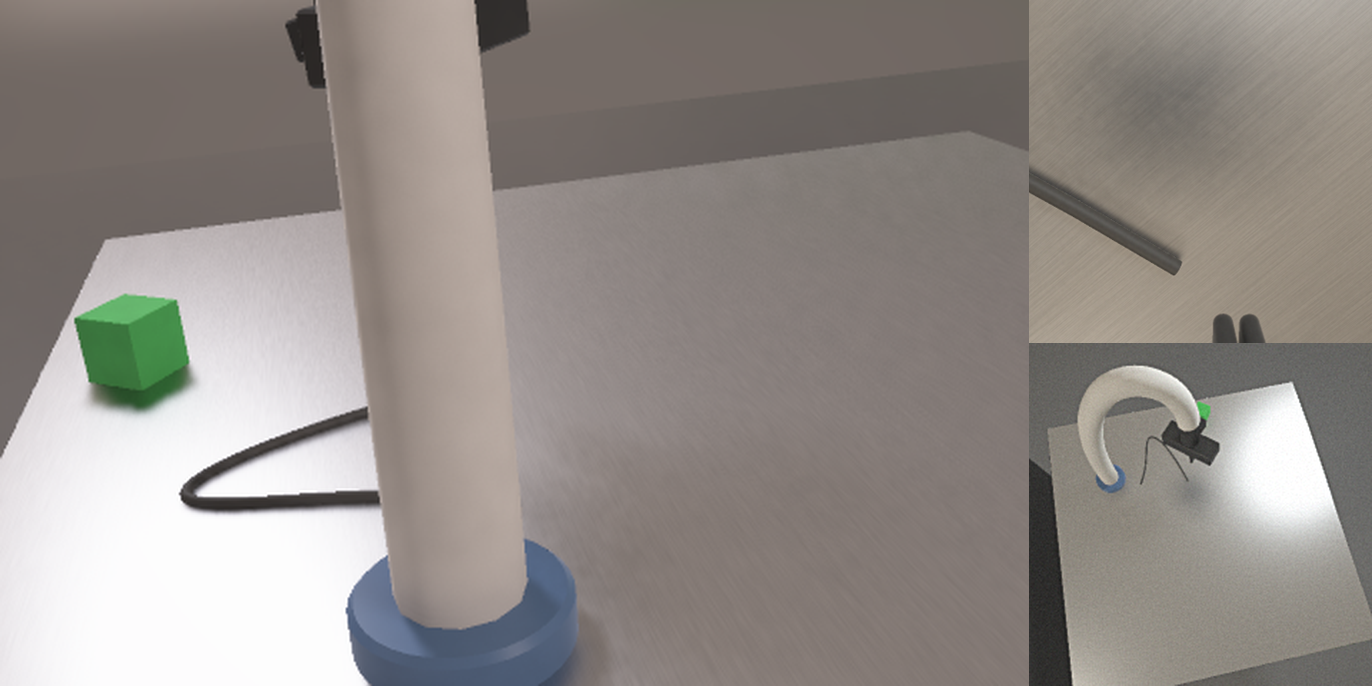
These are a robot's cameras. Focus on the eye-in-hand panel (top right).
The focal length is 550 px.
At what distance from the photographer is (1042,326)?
20.3cm

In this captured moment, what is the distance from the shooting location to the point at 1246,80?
0.19 meters

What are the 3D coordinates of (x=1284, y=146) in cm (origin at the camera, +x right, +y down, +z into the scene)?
(2.9, -0.9, 19.4)

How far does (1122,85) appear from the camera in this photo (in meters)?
0.18

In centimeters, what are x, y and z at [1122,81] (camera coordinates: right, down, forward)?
(-2.6, -3.0, 18.5)

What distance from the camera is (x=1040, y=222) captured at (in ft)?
0.64

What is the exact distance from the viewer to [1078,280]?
0.20 metres

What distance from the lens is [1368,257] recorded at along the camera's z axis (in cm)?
20.6

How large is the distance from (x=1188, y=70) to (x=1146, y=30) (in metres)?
0.02

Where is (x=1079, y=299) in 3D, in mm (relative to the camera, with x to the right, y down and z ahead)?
(-44, 47, 202)

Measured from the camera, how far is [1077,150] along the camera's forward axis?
0.19 meters

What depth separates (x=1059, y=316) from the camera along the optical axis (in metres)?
0.20

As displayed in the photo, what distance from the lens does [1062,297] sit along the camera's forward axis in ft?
0.66

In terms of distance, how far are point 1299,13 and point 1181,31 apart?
0.128 ft

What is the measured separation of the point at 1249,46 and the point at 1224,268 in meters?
0.08
